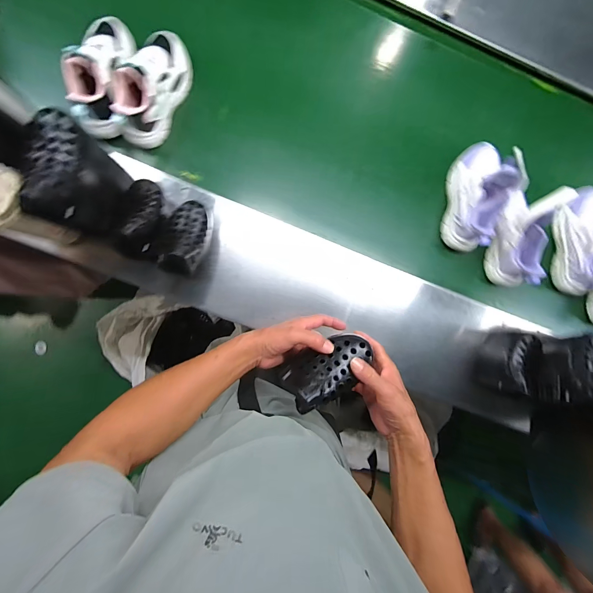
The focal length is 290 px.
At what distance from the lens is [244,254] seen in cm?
62.5

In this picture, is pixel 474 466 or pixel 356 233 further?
pixel 474 466

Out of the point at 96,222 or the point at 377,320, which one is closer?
the point at 96,222

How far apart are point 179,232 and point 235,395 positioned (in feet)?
0.994

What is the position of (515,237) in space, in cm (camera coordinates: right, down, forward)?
(45.5, -12.3, 60.8)

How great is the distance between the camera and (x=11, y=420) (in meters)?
1.290

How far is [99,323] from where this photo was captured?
3.974 feet

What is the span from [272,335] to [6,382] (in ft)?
4.964

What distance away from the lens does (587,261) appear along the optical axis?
0.636 metres

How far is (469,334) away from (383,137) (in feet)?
1.640

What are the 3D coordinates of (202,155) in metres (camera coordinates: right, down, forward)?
(-0.215, -0.326, 0.674)

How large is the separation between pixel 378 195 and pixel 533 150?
0.340 meters

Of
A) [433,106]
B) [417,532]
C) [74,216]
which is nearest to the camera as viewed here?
[417,532]

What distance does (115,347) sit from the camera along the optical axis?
119.5 centimetres

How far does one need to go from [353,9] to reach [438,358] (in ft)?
2.735

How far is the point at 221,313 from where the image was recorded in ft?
2.100

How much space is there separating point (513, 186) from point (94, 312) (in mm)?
1595

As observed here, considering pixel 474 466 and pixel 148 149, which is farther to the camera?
pixel 474 466

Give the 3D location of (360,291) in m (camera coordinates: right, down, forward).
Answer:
(0.141, -0.010, 0.642)

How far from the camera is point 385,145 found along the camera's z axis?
2.239 ft

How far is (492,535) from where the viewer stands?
127.7cm

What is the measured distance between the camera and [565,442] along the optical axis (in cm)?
77.7

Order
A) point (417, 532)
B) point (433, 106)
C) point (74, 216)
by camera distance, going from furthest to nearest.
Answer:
point (433, 106), point (74, 216), point (417, 532)
